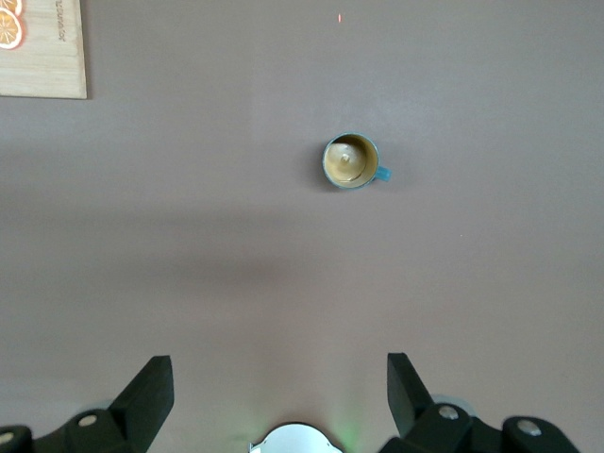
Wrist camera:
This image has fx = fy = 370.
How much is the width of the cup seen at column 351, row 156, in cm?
Best guess: 9.6 cm.
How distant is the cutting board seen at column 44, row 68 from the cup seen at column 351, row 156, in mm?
Just about 533 mm.
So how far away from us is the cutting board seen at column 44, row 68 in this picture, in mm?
It's roughly 603 mm from the lens.
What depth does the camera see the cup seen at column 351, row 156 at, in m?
The depth is 0.617 m.
